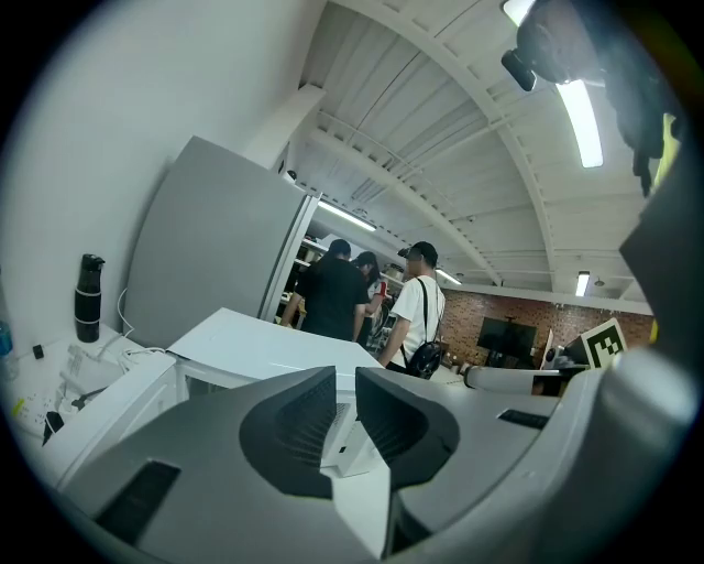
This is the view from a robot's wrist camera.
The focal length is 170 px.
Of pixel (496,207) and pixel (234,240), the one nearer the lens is pixel (234,240).
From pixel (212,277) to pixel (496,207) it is 272.4 centimetres.
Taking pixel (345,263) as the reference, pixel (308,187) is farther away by 176.1 centimetres.
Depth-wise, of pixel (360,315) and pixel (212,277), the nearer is pixel (212,277).
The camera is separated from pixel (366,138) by 150.9 centimetres.
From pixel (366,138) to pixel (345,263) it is 153.8 centimetres.
